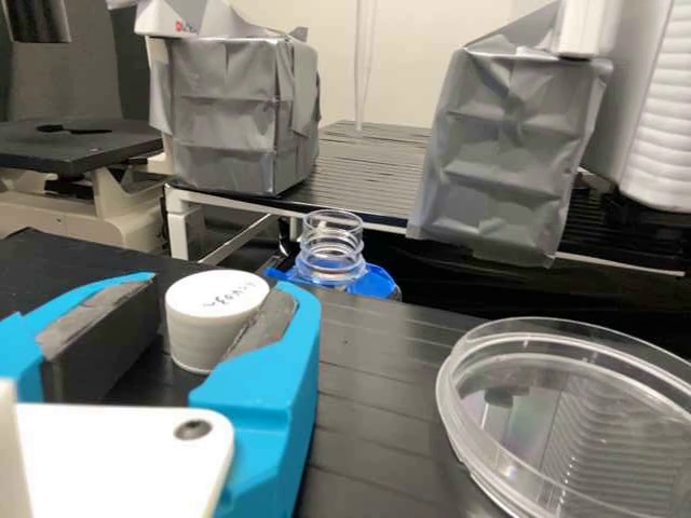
The camera is separated from point (294, 134) by 15.0 in.
The estimated distance from point (79, 48) to point (455, 108) is 44.5 in.
The camera sees point (238, 262) at a depth of 24.1 in.
Point (79, 48) lies at roughly 43.2 in from the camera.
Of point (613, 425) and point (464, 205), the camera is farther from point (464, 205).
